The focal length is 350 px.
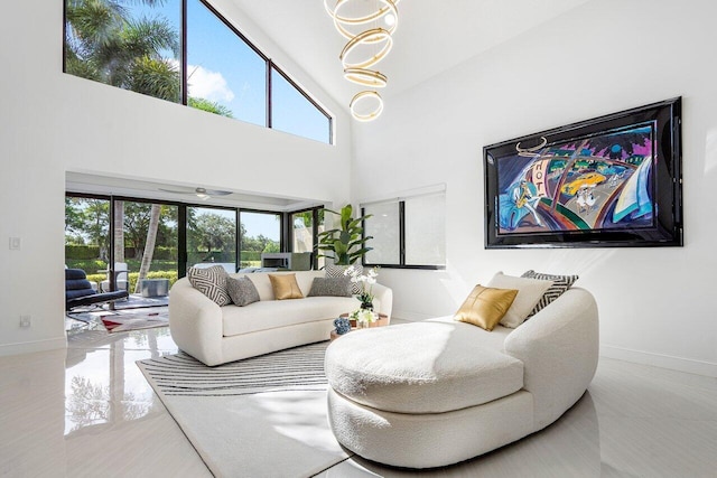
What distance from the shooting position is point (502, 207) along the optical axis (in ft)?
13.8

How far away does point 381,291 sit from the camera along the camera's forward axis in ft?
14.2

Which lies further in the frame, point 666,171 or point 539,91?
point 539,91

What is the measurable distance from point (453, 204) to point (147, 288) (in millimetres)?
5832

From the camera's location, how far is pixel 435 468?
5.38 feet

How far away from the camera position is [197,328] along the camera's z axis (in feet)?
10.1

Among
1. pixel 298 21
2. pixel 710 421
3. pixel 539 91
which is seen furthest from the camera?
pixel 298 21

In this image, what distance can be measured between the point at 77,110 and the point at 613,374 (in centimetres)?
594

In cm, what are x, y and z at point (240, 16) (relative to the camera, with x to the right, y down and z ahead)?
(-185, -349, 555)

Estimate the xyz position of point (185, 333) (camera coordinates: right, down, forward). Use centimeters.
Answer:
(-160, 87, 327)

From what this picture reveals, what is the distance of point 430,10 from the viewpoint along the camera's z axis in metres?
4.12

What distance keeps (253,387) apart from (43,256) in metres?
2.94

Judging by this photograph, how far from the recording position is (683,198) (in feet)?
9.75

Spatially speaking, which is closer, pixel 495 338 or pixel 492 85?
pixel 495 338

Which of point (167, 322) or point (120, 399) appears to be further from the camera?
point (167, 322)

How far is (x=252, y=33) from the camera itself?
5.69m

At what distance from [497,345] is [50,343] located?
4.43 m

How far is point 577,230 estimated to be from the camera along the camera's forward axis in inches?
141

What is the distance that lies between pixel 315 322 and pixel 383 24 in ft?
11.7

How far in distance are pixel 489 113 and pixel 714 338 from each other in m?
3.08

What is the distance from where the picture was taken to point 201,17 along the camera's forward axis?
17.2 ft

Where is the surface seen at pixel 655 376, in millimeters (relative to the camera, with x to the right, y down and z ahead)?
(2409, 1116, 2867)

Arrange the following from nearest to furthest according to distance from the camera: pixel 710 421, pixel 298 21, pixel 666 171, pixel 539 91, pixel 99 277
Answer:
pixel 710 421
pixel 666 171
pixel 539 91
pixel 298 21
pixel 99 277
